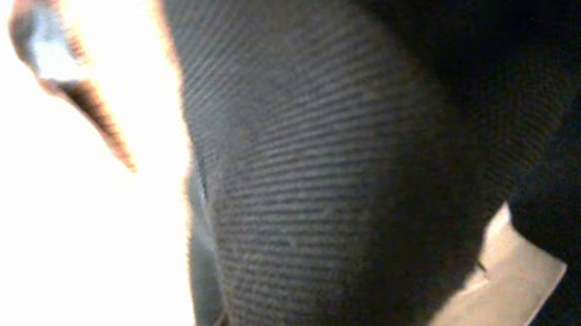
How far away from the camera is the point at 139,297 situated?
34.4cm

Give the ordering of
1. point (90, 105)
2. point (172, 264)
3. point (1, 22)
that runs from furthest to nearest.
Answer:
point (172, 264) → point (90, 105) → point (1, 22)

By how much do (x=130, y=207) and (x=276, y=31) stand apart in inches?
10.75

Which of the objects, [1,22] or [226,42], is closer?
[226,42]

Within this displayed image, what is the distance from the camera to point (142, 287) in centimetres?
33.4

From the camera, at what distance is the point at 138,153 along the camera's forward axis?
0.889 feet

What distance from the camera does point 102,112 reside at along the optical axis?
27.5 centimetres

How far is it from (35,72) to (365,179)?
0.847 ft

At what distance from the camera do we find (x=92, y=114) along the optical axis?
11.06 inches

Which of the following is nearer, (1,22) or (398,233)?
(398,233)

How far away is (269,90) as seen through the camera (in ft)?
0.196

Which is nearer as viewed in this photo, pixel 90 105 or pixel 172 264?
pixel 90 105

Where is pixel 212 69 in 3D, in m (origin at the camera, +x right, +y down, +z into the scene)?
(-0.013, -0.016, 0.066)

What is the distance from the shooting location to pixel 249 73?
0.062 m

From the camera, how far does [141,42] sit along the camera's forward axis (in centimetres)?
23.2

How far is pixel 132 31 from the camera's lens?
0.763ft

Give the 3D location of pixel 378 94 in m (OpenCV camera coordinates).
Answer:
(0.012, -0.009, 0.053)

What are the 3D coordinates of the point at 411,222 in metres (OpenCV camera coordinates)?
(0.016, 0.008, 0.051)

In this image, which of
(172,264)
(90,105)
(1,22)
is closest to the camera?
(1,22)

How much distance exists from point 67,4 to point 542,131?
0.284 meters

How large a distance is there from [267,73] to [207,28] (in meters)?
0.015

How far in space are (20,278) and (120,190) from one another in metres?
0.183
